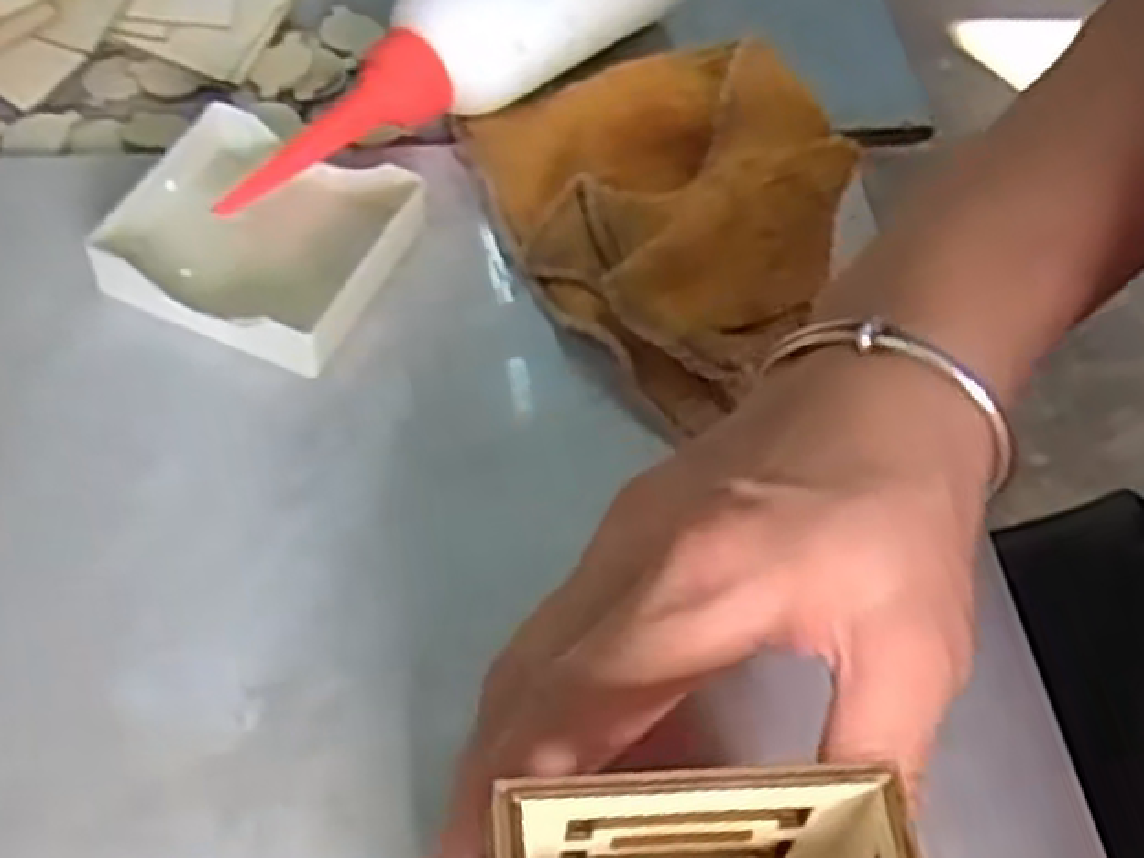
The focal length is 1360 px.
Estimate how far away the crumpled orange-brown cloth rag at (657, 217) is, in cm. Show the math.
Opposite edges: (459, 122), (709, 425)
True size: about 11.6 cm
Apparent size = sqrt((709 - 459)^2 + (425 - 122)^2) = 393 px
Distance from the camera = focal length * true size / apparent size = 1360 * 11.6 / 393 = 40.1 cm
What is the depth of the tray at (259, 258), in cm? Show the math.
Opposite edges: (133, 187), (382, 288)
True size: about 8.0 cm
Apparent size = sqrt((382 - 133)^2 + (288 - 187)^2) = 269 px
Distance from the camera = focal length * true size / apparent size = 1360 * 8.0 / 269 = 40.4 cm
